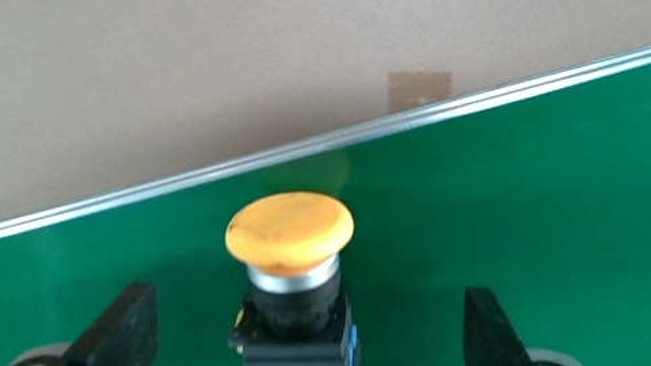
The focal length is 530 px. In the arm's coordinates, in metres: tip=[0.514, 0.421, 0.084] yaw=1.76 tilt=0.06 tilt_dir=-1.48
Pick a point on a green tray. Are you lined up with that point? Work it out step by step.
Green tray: pixel (604, 191)
Spot straight below the gripper: (314, 300)
Error right in the picture: about 0.096 m
Error up in the picture: about 0.029 m
Picture right, in the arm's axes = (cos(yaw), sin(yaw)) = (cos(1.76), sin(1.76)) = (-0.188, 0.982)
Picture up, in the arm's axes = (-sin(yaw), cos(yaw)) = (-0.982, -0.188)
Move = error right * picture right + error up * picture up = 0.096 * (-0.188, 0.982) + 0.029 * (-0.982, -0.188) = (-0.047, 0.089) m
Target = tip + move = (0.514, 0.421) + (-0.047, 0.089) = (0.467, 0.510) m
Distance to move = sqrt((-0.047)^2 + 0.089^2) = 0.101 m
Lined up (within 0.02 m)? 0.101 >= 0.02, so no
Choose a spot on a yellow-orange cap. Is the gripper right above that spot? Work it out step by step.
Yellow-orange cap: pixel (284, 235)
Spot straight below the gripper: (314, 300)
Error right in the picture: about -0.008 m
Error up in the picture: about 0.024 m
Picture right, in the arm's axes = (cos(yaw), sin(yaw)) = (cos(1.76), sin(1.76)) = (-0.188, 0.982)
Picture up, in the arm's axes = (-sin(yaw), cos(yaw)) = (-0.982, -0.188)
Move = error right * picture right + error up * picture up = -0.008 * (-0.188, 0.982) + 0.024 * (-0.982, -0.188) = (-0.022, -0.012) m
Target = tip + move = (0.514, 0.421) + (-0.022, -0.012) = (0.492, 0.409) m
Distance to move = sqrt((-0.022)^2 + (-0.012)^2) = 0.025 m
Lined up (within 0.02 m)? 0.025 >= 0.02, so no
